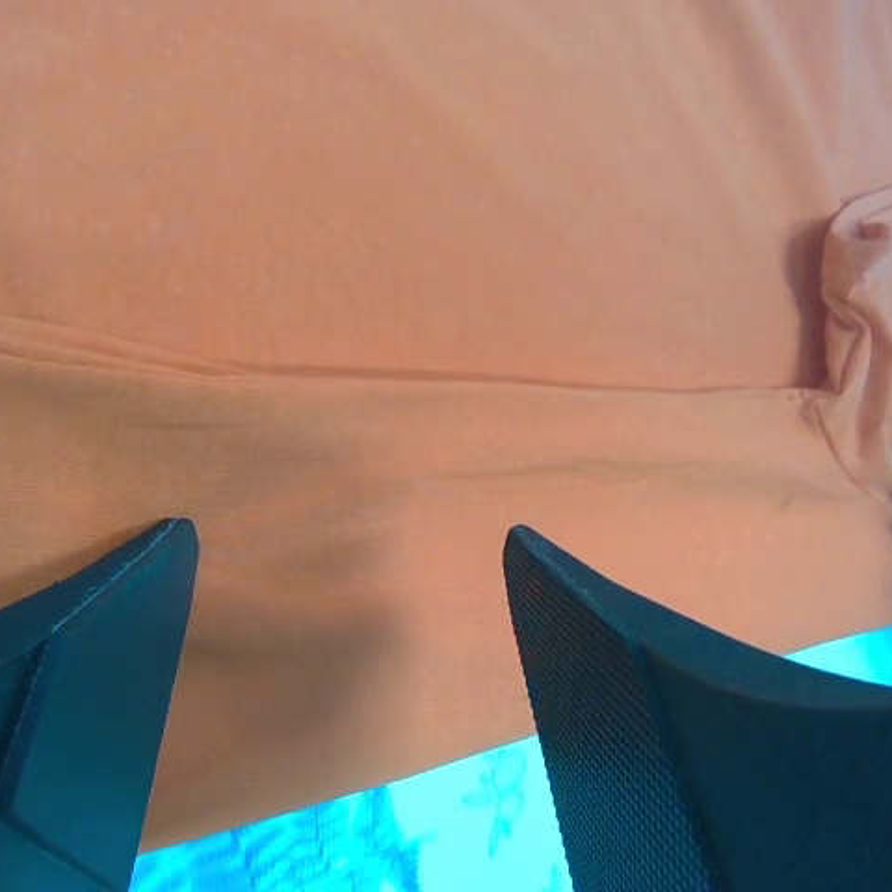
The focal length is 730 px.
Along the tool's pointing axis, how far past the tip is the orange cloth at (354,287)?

5.9 cm

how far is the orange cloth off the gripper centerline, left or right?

0.2 cm to the right

